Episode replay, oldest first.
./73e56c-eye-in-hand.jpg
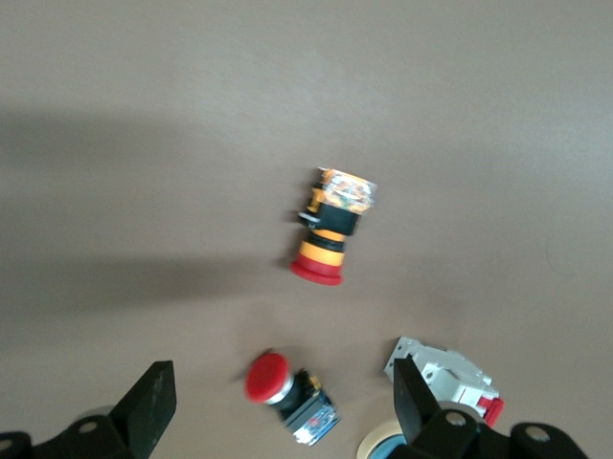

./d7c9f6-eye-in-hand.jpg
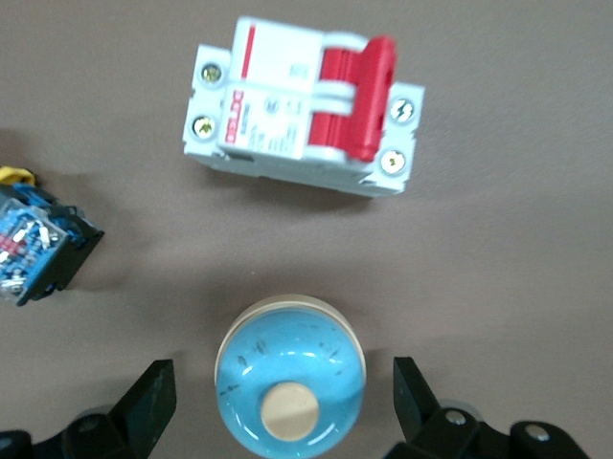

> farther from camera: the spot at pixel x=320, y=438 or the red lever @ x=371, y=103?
The spot at pixel x=320, y=438
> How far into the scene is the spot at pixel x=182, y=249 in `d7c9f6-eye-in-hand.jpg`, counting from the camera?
Around 16.0 centimeters
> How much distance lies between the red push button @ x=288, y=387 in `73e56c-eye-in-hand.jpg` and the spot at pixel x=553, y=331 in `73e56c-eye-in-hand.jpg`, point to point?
Around 29.9 centimeters
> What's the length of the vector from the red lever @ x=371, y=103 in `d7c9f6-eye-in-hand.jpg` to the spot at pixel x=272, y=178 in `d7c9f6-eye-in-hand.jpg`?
Around 7.5 centimeters
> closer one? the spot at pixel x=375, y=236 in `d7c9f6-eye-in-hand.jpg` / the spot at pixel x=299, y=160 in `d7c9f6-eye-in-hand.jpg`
The spot at pixel x=299, y=160 in `d7c9f6-eye-in-hand.jpg`
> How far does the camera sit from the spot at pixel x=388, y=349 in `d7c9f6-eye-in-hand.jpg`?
Around 16.5 centimeters
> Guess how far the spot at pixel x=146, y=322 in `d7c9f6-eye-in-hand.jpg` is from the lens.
Around 16.0 centimeters
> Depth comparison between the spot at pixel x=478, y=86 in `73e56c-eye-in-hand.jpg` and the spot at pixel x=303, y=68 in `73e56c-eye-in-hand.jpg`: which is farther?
The spot at pixel x=478, y=86 in `73e56c-eye-in-hand.jpg`
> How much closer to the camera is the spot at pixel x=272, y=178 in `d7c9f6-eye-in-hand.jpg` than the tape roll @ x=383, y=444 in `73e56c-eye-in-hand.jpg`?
17.7 centimeters
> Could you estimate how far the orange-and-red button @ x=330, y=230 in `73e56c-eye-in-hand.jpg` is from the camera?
Around 24.9 centimeters
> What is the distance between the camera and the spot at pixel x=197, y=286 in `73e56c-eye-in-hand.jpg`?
Around 25.7 centimeters
